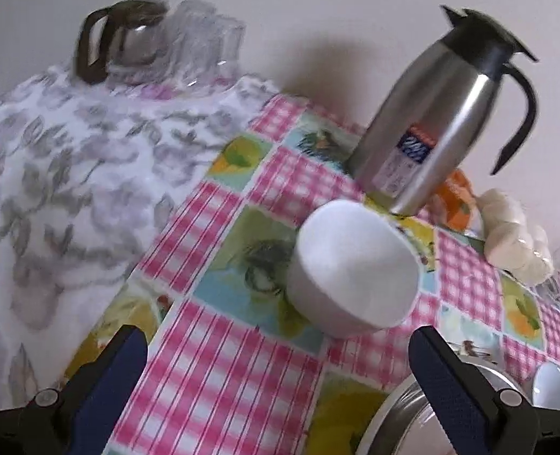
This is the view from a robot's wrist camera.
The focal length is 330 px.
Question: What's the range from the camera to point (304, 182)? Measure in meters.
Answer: Roughly 0.381 meters.

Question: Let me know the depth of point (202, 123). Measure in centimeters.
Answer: It's roughly 39.3 centimeters from the lens.

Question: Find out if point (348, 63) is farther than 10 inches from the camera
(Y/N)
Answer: Y

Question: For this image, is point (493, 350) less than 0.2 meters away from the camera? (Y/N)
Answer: N

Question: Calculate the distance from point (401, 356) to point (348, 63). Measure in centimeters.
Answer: About 44.7 centimeters apart.

